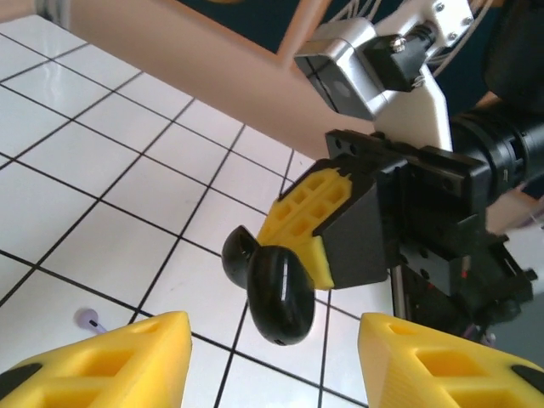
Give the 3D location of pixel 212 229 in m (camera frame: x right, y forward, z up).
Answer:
(-0.072, 0.421, -0.030)

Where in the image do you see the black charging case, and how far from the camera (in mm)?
[280, 297], 129 mm

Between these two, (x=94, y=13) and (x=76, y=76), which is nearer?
(x=76, y=76)

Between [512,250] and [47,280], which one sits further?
[512,250]

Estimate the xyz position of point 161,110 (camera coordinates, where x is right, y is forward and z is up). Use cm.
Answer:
(-17.4, 53.7, 15.4)

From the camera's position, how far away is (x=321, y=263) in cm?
16.0

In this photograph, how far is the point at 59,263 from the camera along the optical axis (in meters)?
0.317

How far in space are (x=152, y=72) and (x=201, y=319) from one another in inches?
20.66

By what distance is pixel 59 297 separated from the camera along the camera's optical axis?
298mm

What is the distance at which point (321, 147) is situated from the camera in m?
0.688

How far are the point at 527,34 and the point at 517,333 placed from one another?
21.87 inches

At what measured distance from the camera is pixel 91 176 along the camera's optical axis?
39.7 cm

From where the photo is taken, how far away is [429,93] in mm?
150

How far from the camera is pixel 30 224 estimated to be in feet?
1.077

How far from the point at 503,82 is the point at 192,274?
0.316 metres

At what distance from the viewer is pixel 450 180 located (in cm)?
14.9

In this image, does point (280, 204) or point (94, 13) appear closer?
point (280, 204)

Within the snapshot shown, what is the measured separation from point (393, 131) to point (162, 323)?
0.516ft
